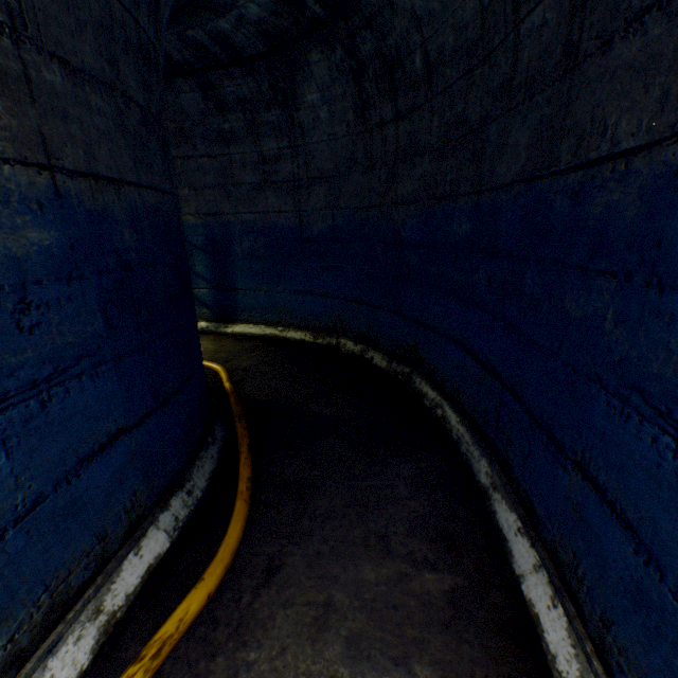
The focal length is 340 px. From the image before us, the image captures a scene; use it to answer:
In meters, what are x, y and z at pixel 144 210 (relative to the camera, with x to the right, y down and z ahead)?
(-0.86, -0.57, 1.50)

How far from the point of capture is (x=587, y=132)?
3.67 ft

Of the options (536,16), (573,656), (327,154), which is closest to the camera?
(573,656)

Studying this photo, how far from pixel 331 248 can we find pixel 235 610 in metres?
3.31

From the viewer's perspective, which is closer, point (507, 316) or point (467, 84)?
point (507, 316)

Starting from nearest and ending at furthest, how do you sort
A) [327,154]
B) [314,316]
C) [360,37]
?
[360,37], [327,154], [314,316]

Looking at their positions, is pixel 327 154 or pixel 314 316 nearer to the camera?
pixel 327 154

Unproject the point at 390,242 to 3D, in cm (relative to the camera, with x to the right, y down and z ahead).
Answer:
(48, -91, 319)

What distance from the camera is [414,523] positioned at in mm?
1688

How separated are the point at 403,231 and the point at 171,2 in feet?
6.83

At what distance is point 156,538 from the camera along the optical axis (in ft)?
4.99

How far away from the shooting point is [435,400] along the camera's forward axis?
8.77 feet

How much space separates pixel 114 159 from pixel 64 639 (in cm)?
170

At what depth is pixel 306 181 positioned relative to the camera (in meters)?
3.83

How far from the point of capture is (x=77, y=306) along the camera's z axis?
1159 millimetres

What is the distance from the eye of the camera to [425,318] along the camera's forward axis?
285cm

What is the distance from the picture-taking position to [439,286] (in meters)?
2.59

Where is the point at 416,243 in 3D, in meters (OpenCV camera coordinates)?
(0.65, -0.80, 2.83)

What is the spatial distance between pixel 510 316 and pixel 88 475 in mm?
1923

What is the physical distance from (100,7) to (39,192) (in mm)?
778

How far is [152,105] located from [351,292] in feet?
8.20

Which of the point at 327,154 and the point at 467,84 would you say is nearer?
the point at 467,84

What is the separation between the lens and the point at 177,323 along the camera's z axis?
1.80 m
